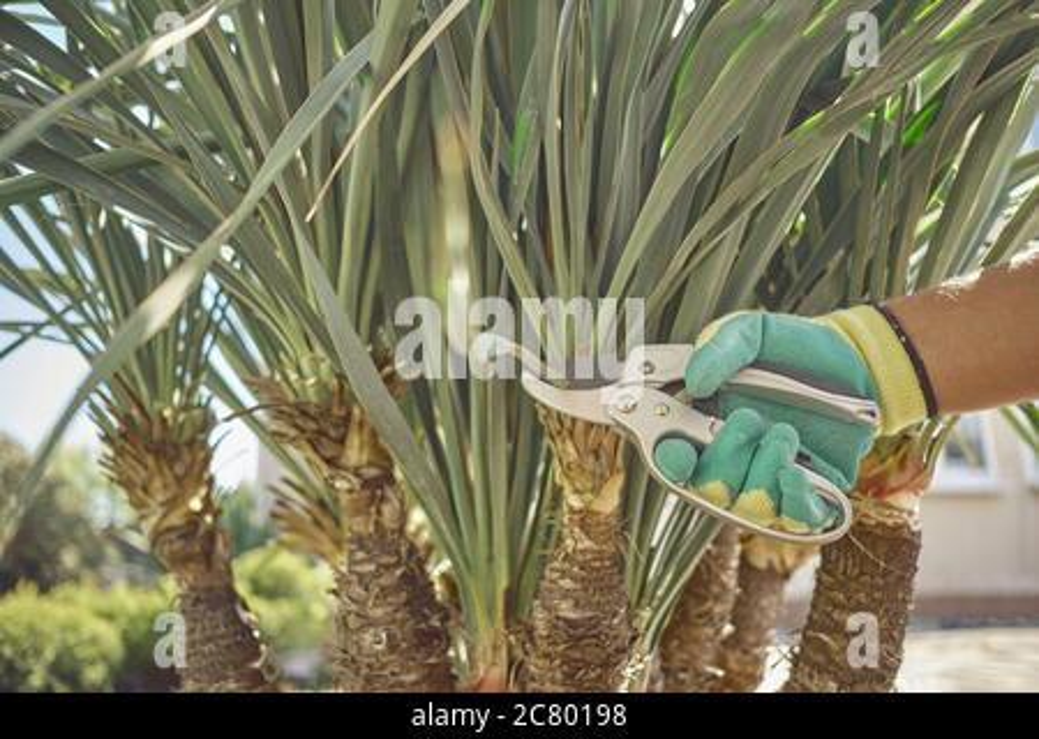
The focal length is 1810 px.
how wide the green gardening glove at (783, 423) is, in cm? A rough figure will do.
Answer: ~12 cm
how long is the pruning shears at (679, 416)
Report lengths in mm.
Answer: ~207 mm
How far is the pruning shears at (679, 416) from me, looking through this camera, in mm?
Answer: ~1015 mm
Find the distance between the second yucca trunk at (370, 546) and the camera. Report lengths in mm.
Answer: ~1159 mm
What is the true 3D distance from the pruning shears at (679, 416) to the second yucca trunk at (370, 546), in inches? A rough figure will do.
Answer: ~10 in
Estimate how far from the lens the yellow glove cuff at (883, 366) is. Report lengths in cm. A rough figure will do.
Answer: ~103 cm
